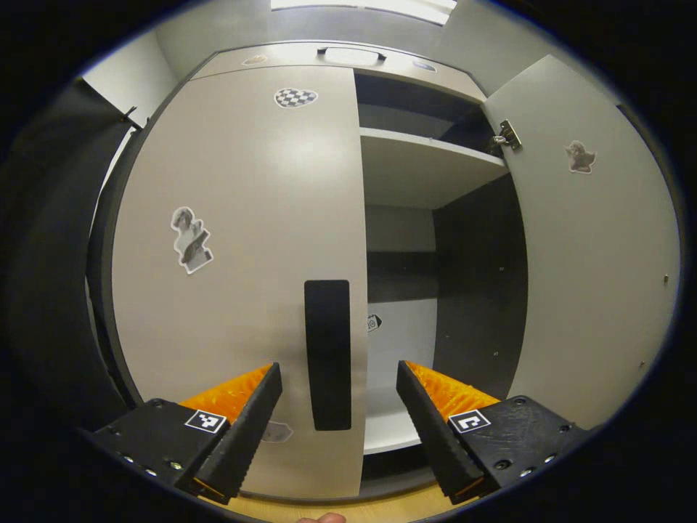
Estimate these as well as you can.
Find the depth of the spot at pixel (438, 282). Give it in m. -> 0.484 m.
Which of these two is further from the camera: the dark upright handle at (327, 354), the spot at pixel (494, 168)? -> The spot at pixel (494, 168).
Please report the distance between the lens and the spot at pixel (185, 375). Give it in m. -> 0.142 m.
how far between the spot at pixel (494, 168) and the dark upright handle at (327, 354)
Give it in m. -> 0.341 m.
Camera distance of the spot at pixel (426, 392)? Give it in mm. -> 97 mm.
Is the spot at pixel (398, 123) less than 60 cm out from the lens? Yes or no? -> Yes.
